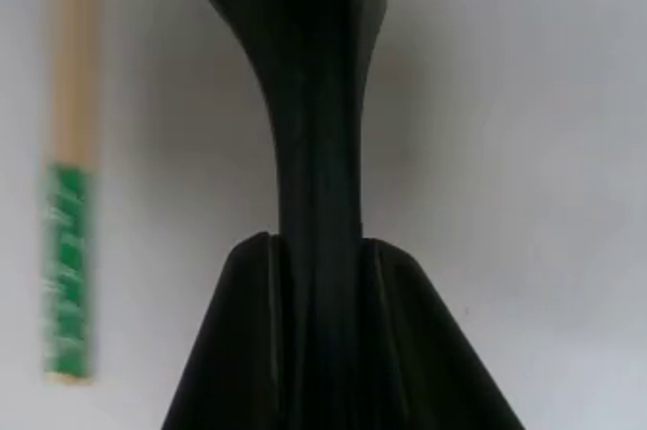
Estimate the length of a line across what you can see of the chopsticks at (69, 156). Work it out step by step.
Physical size ≈ 1.6 cm
Endpoints: (48, 156), (96, 157)
Apparent size = √((96 - 48)² + (157 - 156)²) = 48 px
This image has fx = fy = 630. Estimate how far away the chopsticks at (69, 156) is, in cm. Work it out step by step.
Distance from the camera = focal length × physical size / apparent size = 630 × 1.6 / 48 = 21.0 cm
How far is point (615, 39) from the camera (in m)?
0.188
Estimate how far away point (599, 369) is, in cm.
20.2
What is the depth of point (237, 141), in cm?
20.4
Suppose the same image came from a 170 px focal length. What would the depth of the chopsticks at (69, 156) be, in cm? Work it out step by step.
Distance from the camera = focal length × physical size / apparent size = 170 × 1.6 / 48 = 5.7 cm
